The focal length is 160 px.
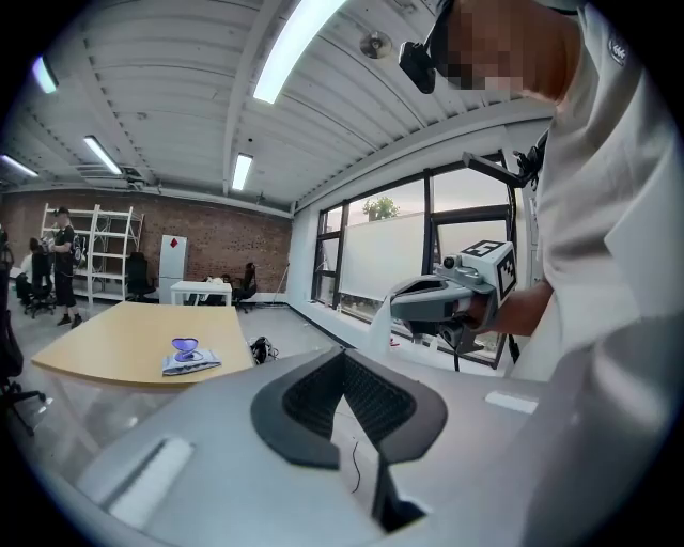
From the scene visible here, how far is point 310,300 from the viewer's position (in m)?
3.92

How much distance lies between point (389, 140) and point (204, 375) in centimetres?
281.2

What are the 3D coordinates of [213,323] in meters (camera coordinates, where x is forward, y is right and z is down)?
(0.875, -0.843, 0.346)

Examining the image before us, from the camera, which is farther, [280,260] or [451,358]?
[280,260]

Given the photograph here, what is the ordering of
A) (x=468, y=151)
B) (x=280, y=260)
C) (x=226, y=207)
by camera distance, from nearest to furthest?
(x=468, y=151) < (x=226, y=207) < (x=280, y=260)

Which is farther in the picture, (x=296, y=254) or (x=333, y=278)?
(x=296, y=254)

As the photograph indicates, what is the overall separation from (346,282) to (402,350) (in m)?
1.75

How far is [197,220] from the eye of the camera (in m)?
3.10

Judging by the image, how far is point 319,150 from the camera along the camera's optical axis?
2120 millimetres

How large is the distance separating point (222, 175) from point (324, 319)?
3.75 meters

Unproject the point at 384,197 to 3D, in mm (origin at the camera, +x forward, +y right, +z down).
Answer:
(2514, 722, -1238)

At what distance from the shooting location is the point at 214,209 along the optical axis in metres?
3.34

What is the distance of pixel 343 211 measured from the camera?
10.663 ft

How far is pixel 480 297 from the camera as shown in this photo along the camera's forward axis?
149 millimetres

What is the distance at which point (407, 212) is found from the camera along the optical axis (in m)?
2.16

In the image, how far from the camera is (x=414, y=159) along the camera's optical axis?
170.4cm

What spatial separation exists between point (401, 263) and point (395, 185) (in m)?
1.24

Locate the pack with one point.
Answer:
[189,361]
